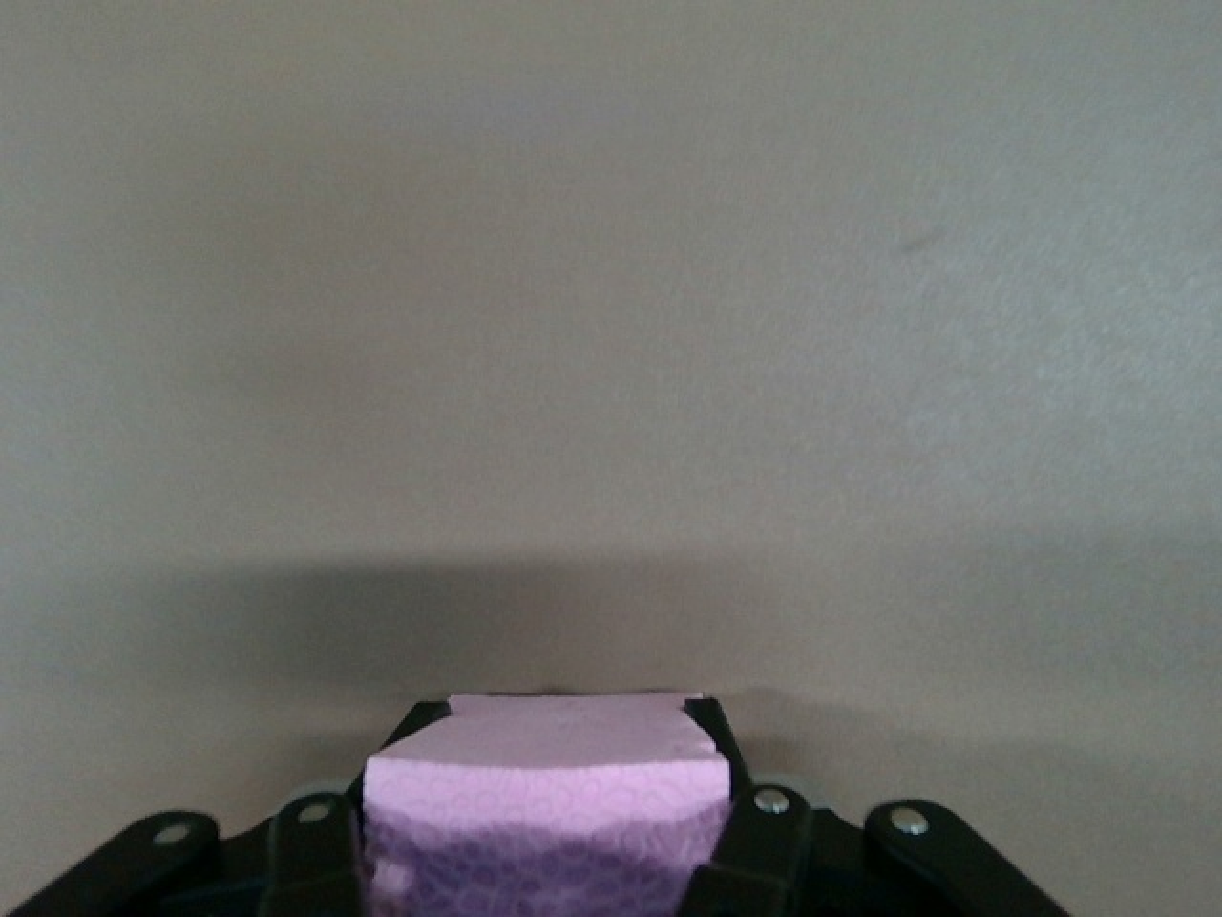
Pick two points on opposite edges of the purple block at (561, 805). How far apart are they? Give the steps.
Actual size ≈ 5.7 cm
Endpoints: (365, 805), (728, 805)
Apparent size = 728 - 365 = 363 px
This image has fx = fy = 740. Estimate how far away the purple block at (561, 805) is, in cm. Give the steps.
Distance from the camera = focal length × actual size / apparent size = 740 × 5.7 / 363 = 11.6 cm
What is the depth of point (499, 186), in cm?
18.5
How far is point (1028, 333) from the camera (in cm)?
16.1
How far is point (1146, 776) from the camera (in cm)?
15.5
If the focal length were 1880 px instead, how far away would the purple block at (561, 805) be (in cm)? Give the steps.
Distance from the camera = focal length × actual size / apparent size = 1880 × 5.7 / 363 = 29.5 cm
